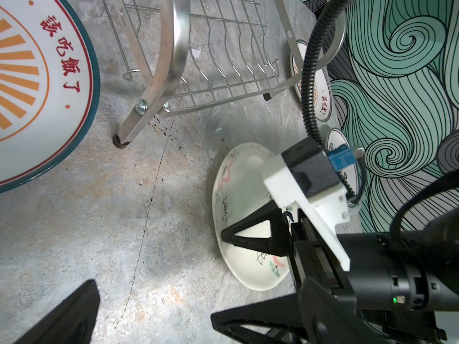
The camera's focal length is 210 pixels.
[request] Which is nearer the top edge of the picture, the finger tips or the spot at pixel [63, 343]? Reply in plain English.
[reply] The finger tips are closer to the top edge than the spot at pixel [63, 343].
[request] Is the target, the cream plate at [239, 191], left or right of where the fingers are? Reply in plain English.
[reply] Relative to my fingers, the cream plate at [239, 191] is on my right.
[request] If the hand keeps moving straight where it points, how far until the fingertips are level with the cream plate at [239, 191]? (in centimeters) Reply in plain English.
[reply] Along the tool axis, the cream plate at [239, 191] sits beyond the tool tip by 20.7 centimeters.
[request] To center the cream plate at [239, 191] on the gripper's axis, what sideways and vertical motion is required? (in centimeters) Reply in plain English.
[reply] In the gripper's own frame, pointing the fingers straight at the cream plate at [239, 191] calls for a shift of 6.4 centimeters to the right and 8.6 centimeters down.
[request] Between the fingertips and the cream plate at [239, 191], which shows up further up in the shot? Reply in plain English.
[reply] In the shot, the cream plate at [239, 191] appears further up.
